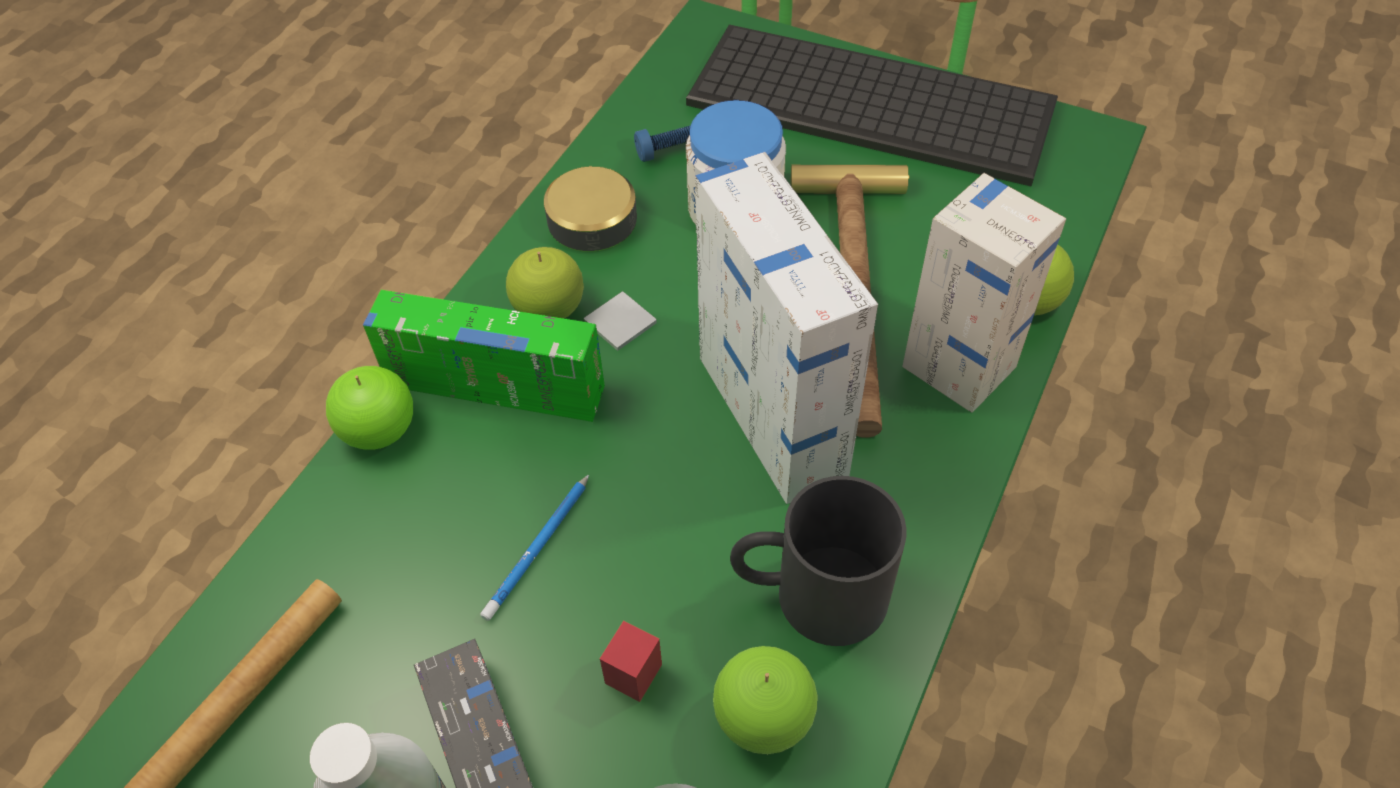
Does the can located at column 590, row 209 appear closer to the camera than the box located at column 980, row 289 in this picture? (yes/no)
No
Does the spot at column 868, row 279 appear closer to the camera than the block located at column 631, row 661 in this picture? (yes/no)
No
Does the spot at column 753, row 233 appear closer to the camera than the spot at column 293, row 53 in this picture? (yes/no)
Yes
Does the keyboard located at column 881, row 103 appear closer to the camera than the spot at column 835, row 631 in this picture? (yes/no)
No
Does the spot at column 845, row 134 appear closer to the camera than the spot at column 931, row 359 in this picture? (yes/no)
No
